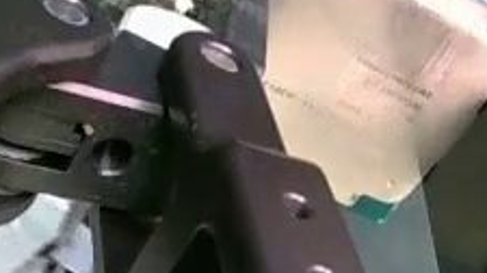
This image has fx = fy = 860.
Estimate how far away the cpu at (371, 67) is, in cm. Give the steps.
True span ≈ 4.1 cm
Edges: (267, 7), (467, 123)
Span in pixels = √((467 - 267)² + (123 - 7)²) = 231 px
Depth = focal length × true span / span in pixels = 860 × 4.1 / 231 = 15.3 cm
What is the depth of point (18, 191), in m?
0.102
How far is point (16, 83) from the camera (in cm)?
9.2
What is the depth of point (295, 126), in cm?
15.2
